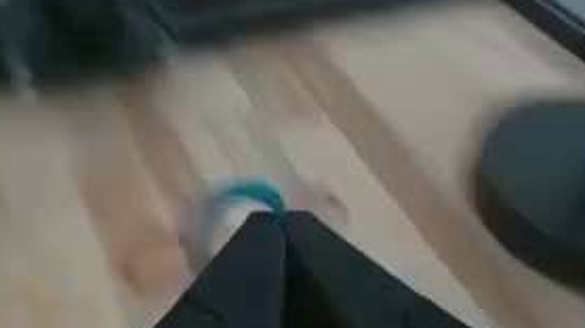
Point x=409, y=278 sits 38 cm from the camera.
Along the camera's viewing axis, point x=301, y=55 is 53 cm out.
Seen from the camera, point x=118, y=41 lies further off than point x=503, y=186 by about 7 cm.
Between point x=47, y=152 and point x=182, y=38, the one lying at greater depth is point x=182, y=38.
